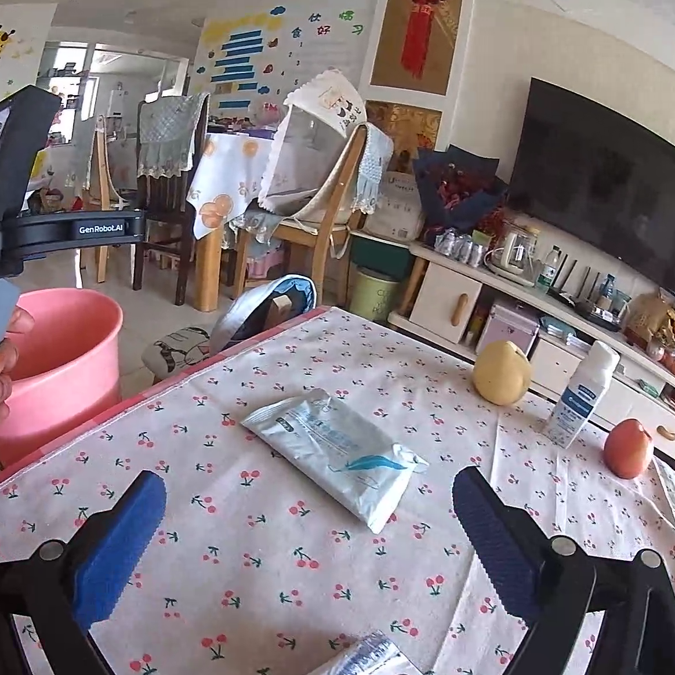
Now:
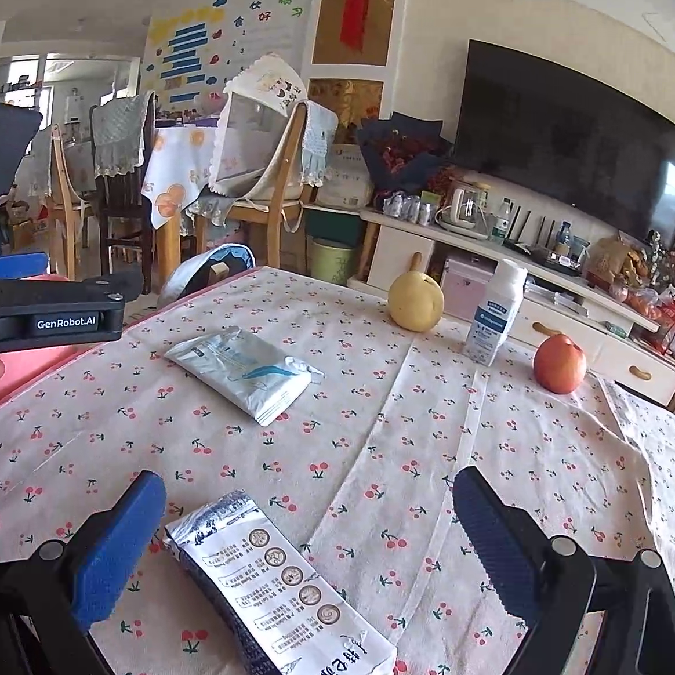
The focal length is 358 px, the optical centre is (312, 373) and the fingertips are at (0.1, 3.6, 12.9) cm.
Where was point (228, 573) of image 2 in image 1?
out of view
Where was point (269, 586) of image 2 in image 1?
out of view
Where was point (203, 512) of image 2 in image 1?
[343, 666]
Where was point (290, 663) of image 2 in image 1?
out of view
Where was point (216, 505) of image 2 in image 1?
[356, 655]
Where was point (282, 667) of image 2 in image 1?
out of view
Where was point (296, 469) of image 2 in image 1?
[413, 585]
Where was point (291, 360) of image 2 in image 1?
[399, 448]
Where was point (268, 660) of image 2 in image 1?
out of view
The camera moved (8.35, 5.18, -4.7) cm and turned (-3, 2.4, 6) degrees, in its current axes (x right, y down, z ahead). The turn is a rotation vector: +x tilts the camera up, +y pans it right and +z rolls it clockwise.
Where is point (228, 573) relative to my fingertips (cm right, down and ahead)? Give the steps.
Same point in image 1: out of view, so can't triangulate
Estimated depth: about 15.8 cm
Right of the camera: about -4.2 cm
Down from the camera: about 10.2 cm
From the fingertips = (right, down, depth) - fingertips = (-4.2, 10.2, 15.8) - (0.1, 3.6, 12.9) = (-4.3, 6.6, 2.9) cm
Would closing now pinch that exact spot? no
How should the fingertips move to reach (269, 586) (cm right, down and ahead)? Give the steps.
Same point in image 1: out of view, so can't triangulate
Estimated depth: about 15.7 cm
Right of the camera: about -2.2 cm
Down from the camera: about 10.8 cm
From the fingertips = (right, down, depth) - fingertips = (-2.2, 10.8, 15.7) - (0.1, 3.6, 12.9) = (-2.3, 7.2, 2.8) cm
Would closing now pinch that exact spot? no
